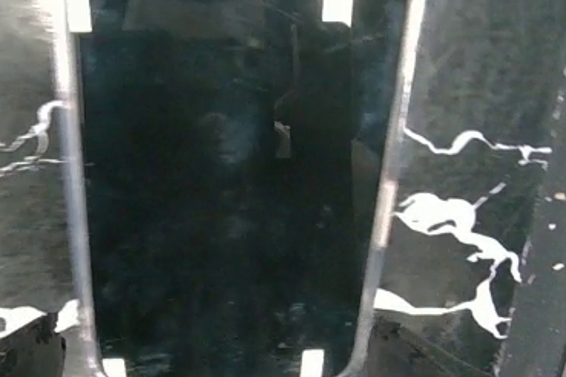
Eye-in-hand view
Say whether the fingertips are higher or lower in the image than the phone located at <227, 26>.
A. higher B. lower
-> B
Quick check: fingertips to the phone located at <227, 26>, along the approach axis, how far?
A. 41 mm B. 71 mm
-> A
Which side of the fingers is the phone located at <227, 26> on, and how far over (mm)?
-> right 3 mm
